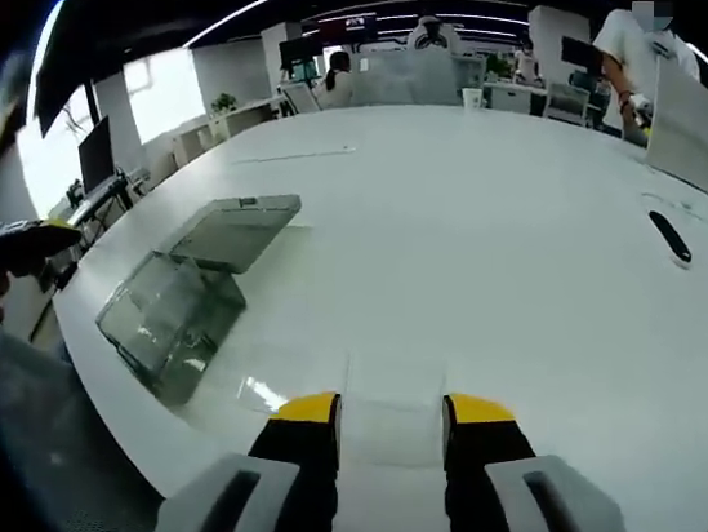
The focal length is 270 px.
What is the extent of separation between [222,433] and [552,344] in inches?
9.51

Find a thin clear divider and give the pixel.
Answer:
(396,413)

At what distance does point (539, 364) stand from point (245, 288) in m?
0.26

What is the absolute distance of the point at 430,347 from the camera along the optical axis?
0.17m

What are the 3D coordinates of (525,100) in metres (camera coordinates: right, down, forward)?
(1.585, -1.634, 1.868)

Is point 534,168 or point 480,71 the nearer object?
point 534,168

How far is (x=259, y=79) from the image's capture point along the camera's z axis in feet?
15.20

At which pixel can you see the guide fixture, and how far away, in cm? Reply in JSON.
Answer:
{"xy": [167, 309], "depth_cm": 19.9}

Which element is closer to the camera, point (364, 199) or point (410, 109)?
point (364, 199)

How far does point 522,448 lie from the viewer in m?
0.06

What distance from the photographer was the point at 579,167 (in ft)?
1.21

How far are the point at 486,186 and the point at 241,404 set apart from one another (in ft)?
1.22

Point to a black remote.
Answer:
[671,234]

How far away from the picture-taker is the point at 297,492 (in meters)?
0.05

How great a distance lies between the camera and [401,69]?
3.050ft

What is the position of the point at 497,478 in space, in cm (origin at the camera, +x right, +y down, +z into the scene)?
(3.4, 5.3, 4.5)

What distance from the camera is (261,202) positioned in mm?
312

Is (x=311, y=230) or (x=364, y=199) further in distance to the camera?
(x=364, y=199)

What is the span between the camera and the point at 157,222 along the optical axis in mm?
466

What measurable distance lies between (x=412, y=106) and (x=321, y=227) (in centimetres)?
84.0
